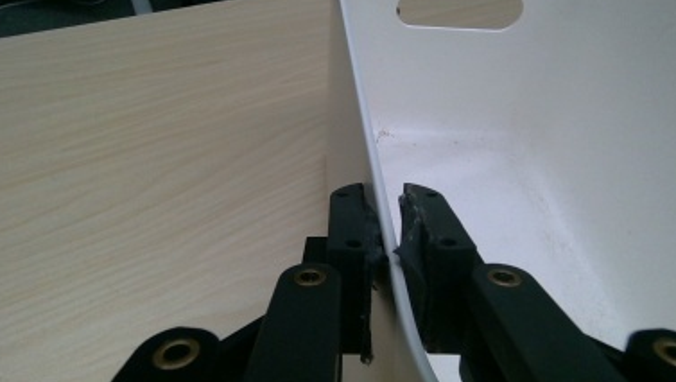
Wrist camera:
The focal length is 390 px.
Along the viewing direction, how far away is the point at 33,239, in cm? 23.6 cm
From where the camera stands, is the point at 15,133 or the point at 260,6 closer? the point at 15,133
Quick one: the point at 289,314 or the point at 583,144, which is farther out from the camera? the point at 583,144
